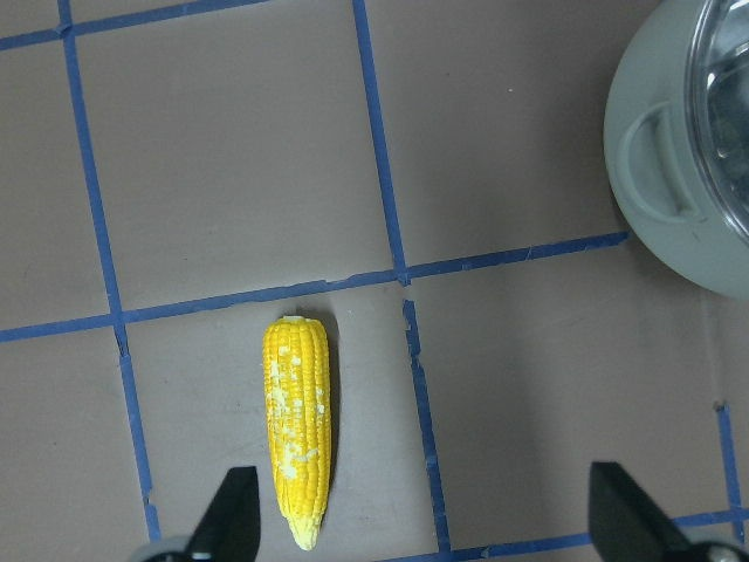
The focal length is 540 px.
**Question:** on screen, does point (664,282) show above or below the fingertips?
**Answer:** above

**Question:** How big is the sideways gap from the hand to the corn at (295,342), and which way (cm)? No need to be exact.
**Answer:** left 7

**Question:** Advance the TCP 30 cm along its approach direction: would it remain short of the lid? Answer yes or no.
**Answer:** no

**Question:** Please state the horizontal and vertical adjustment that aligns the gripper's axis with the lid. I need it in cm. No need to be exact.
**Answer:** right 17 and up 17

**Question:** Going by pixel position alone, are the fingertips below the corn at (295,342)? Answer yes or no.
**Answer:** yes

